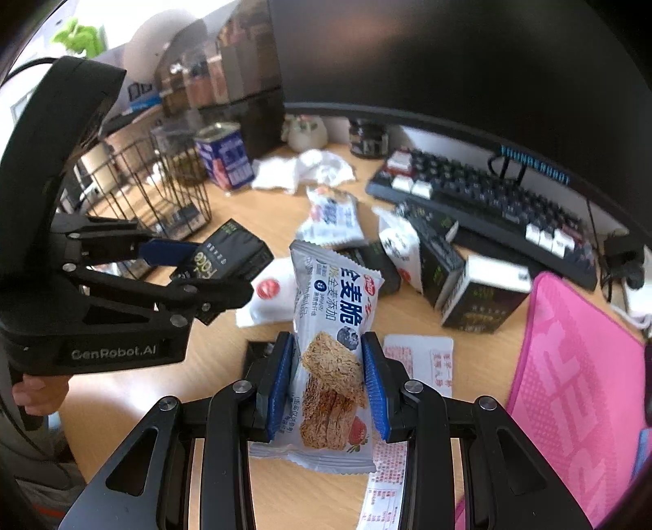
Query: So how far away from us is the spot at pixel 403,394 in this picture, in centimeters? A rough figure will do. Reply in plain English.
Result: The estimated depth of the spot at pixel 403,394 from the camera is 7 cm.
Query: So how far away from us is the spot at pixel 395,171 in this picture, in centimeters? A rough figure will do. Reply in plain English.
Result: The estimated depth of the spot at pixel 395,171 from the camera is 28 cm.
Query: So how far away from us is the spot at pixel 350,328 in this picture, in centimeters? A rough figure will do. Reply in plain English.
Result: The estimated depth of the spot at pixel 350,328 from the camera is 11 cm.
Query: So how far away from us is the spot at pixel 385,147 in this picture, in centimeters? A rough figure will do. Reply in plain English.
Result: The estimated depth of the spot at pixel 385,147 from the camera is 35 cm.
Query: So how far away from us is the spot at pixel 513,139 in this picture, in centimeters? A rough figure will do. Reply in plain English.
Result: The estimated depth of the spot at pixel 513,139 from the camera is 14 cm.
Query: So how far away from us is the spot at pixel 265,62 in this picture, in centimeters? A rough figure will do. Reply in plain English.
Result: The estimated depth of the spot at pixel 265,62 from the camera is 30 cm.
